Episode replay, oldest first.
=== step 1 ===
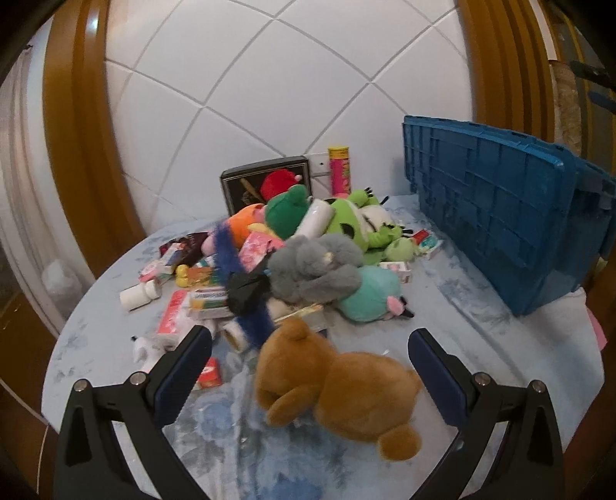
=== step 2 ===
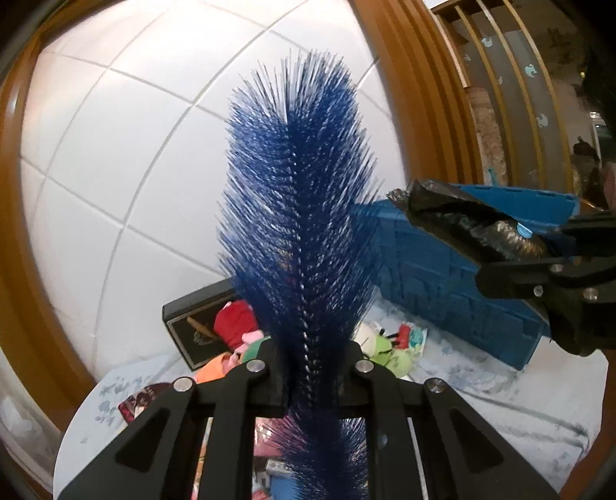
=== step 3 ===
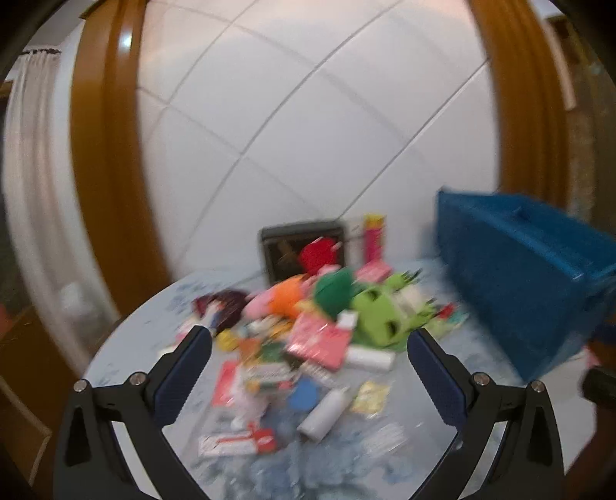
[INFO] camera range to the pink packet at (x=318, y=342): 444 mm
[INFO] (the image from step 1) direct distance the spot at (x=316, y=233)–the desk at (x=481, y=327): 344 mm
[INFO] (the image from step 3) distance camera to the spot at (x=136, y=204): 742 mm
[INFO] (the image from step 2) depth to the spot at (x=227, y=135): 619 mm
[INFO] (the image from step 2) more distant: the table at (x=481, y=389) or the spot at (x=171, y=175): the spot at (x=171, y=175)
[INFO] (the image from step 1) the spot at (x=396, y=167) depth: 810 mm
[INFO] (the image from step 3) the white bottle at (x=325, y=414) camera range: 328 mm
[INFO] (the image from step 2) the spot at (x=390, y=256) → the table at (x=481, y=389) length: 370 mm
